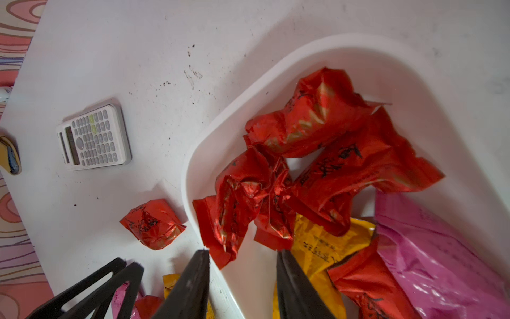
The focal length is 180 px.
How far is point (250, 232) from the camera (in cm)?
19.2
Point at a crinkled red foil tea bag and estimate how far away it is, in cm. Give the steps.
Pixel: (250, 183)
Opposite edges: (197, 218), (280, 194)
Size in pixels = sqrt((280 - 197)**2 + (218 - 194)**2) = 86 px
Physical size ~ 6.8 cm
Depth = focal length * physical size / size in pixels = 180 * 6.8 / 86 = 14.2 cm
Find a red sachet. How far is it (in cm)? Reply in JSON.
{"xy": [324, 111], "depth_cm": 10.5}
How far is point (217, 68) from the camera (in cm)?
18.9
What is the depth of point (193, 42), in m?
0.197
